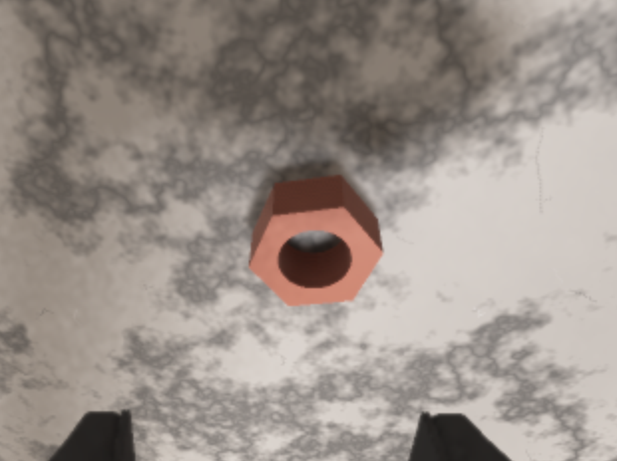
Now find how far the nut at pixel x=325, y=267 is from point x=221, y=32. Give it in centimetres. Roughly is fine.
7 cm
Could you estimate how far point x=124, y=130 is from the camera (centimetres)? Roughly is fine.
16 cm
What's the camera's distance to the nut at pixel x=325, y=267 (centimetres)? Roughly is fine.
18 cm
How far apart, point to point, are point x=458, y=66 and point x=82, y=211 (centimetres)? Roughly is fine.
11 cm
